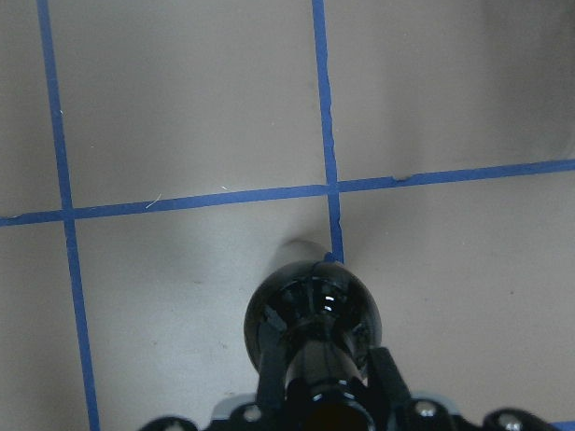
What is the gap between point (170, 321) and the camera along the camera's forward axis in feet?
1.32

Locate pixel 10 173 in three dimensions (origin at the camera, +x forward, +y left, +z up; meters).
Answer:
(0.398, 0.253, 0.038)

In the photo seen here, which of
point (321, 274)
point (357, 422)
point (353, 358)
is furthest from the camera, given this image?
point (321, 274)

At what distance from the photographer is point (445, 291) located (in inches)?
15.20

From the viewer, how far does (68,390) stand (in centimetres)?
41.1

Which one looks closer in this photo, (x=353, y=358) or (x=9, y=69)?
(x=353, y=358)

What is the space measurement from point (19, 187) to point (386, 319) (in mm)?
357

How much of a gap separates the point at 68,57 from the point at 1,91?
0.07 meters

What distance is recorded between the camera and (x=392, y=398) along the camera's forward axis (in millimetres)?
122

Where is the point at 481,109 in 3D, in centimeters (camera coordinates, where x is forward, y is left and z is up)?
(37.3, -16.9, 9.3)

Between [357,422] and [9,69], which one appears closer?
[357,422]

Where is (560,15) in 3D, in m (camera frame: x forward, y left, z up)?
(0.363, -0.236, 0.173)

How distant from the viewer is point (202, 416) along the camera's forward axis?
1.334 feet

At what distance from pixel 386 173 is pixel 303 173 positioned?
7.4 centimetres

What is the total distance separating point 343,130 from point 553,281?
232 millimetres

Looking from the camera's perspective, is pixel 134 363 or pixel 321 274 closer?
pixel 321 274

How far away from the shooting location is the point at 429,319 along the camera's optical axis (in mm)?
389

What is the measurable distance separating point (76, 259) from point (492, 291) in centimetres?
38.0

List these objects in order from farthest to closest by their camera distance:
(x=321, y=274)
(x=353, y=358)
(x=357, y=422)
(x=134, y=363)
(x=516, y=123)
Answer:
(x=134, y=363)
(x=516, y=123)
(x=321, y=274)
(x=353, y=358)
(x=357, y=422)

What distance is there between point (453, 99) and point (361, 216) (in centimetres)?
13.0

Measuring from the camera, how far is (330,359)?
0.15m

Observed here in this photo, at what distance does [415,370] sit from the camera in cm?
39.3

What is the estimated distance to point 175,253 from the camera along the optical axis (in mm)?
396
